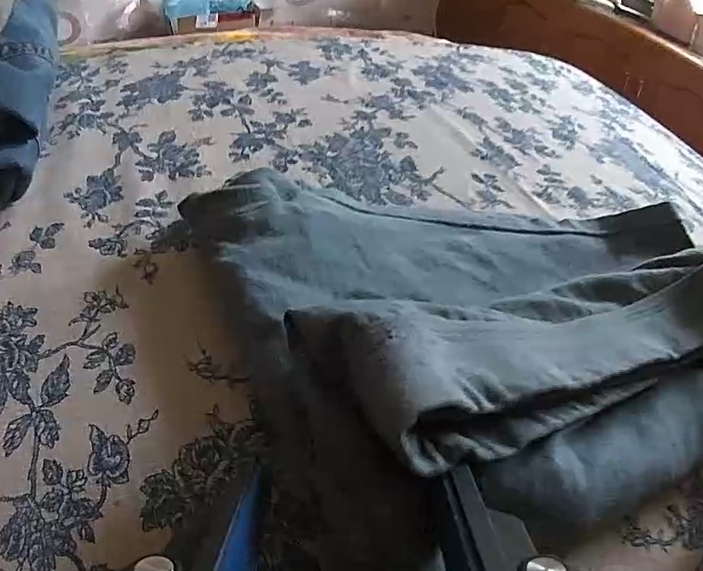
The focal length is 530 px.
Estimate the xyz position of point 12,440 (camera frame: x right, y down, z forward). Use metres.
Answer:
(-0.107, 0.046, 0.135)

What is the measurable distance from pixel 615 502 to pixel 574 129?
0.335 m

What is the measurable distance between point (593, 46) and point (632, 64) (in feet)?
0.576

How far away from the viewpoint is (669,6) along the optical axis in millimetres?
1430

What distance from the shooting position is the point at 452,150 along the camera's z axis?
312 millimetres

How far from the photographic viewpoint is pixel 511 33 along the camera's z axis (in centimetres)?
183.8

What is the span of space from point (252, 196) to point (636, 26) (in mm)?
1758

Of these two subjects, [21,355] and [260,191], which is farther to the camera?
[260,191]

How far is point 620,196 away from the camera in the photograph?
0.311m

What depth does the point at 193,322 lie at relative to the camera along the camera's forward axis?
182 mm

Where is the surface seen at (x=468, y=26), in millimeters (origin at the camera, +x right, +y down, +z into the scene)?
(498, -1126, 2038)

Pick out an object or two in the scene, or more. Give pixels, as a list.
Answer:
- pants (473, 326)

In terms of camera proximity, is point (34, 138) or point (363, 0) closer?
point (34, 138)

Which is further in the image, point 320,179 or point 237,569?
point 320,179

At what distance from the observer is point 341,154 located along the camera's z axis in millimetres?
289

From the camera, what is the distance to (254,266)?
174 millimetres

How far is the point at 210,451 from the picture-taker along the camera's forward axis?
0.145m

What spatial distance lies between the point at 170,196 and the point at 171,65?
19.9 centimetres
